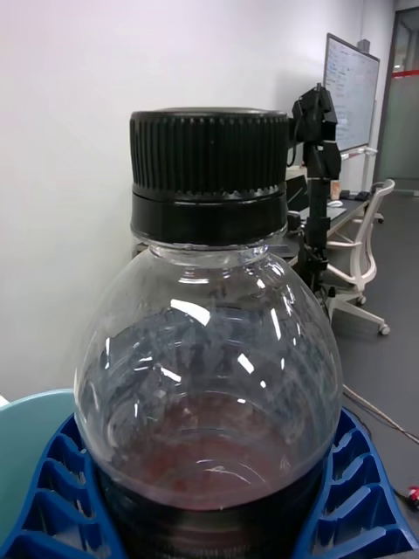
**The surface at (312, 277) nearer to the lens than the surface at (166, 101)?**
Yes

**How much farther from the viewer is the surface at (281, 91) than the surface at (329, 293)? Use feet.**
1.2

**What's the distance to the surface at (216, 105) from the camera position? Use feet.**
6.8

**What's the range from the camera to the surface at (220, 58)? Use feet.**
6.6

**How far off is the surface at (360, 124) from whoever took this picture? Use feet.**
12.3

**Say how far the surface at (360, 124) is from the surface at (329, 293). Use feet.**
8.2

